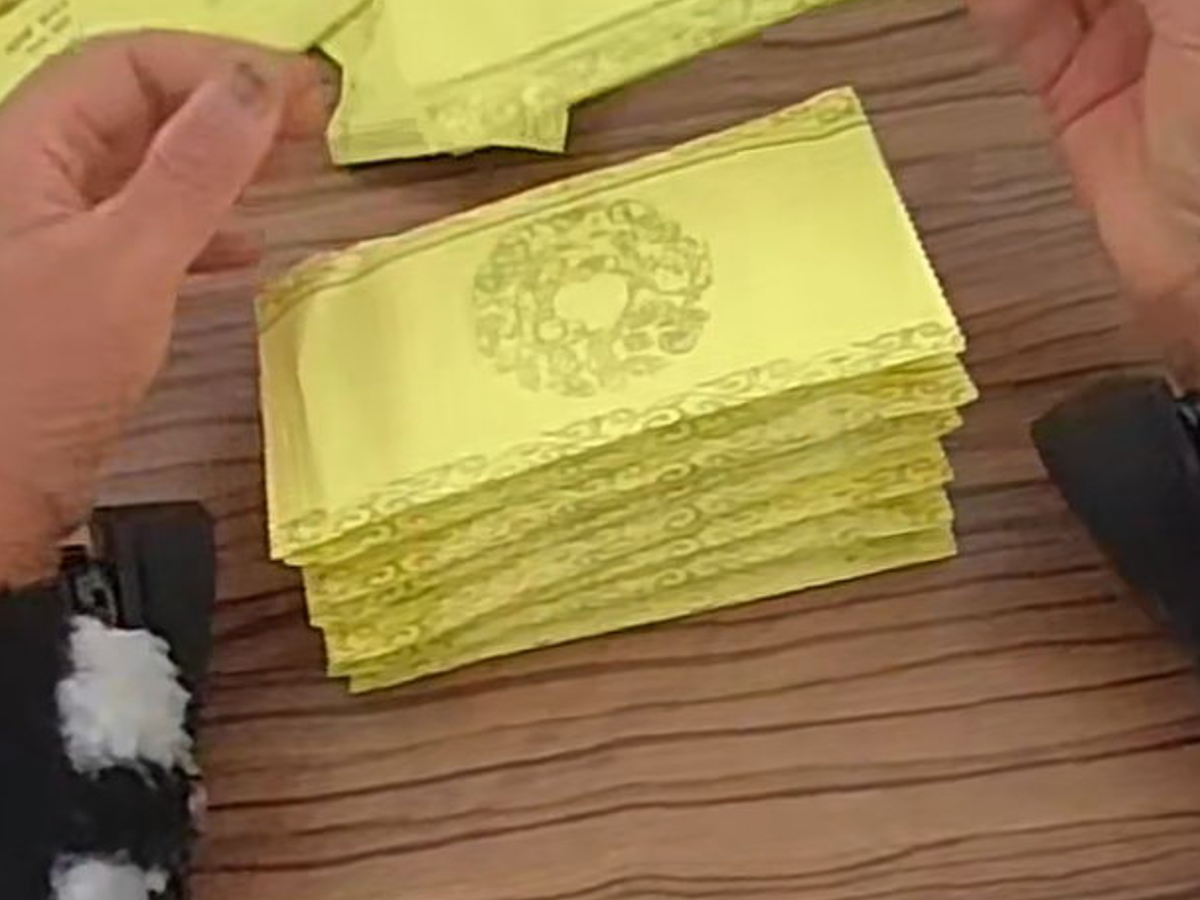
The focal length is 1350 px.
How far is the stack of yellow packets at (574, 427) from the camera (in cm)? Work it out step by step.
Endpoints: (266, 528), (949, 303)
Real size ≈ 19.4 cm
Size in pixels = √((949 − 266)² + (528 − 303)²) = 719 px
Distance from the camera = focal length × real size / size in pixels = 1350 × 19.4 / 719 = 36.4 cm
